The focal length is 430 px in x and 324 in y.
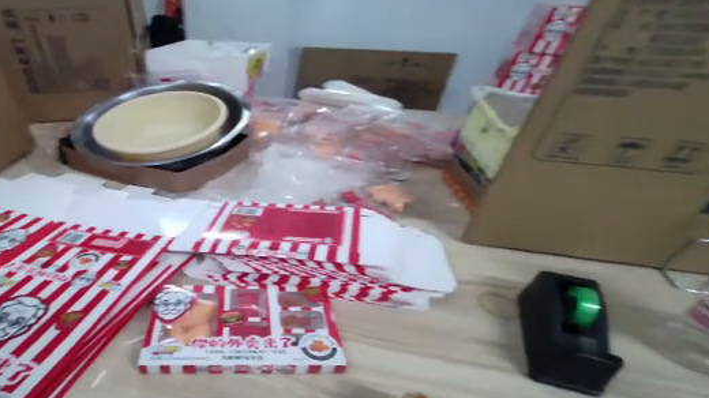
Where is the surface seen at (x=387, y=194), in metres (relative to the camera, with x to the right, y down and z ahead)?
(0.051, -0.011, 0.796)

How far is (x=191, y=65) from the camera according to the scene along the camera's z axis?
913mm

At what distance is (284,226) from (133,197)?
28.2 cm

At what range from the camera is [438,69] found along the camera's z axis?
2376mm

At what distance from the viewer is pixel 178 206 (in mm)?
618

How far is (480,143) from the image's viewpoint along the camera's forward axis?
2.370ft

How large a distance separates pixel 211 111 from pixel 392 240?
0.471m

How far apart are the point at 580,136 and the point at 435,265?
254 mm

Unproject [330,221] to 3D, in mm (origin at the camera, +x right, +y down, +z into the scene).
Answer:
(-36, 39, 591)

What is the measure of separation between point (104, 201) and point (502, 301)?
601 millimetres

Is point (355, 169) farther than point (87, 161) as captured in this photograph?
Yes

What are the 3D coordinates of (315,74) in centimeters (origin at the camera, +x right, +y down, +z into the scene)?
(-19.6, -78.3, 208.4)

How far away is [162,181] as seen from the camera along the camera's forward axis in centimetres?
69.9

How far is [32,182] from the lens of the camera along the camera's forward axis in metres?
0.659

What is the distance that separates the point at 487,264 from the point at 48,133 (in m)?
0.974

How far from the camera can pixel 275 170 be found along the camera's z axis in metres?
0.803

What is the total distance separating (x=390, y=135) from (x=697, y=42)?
0.517 meters

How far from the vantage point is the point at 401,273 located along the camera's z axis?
0.529 m

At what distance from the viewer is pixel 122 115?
0.758m
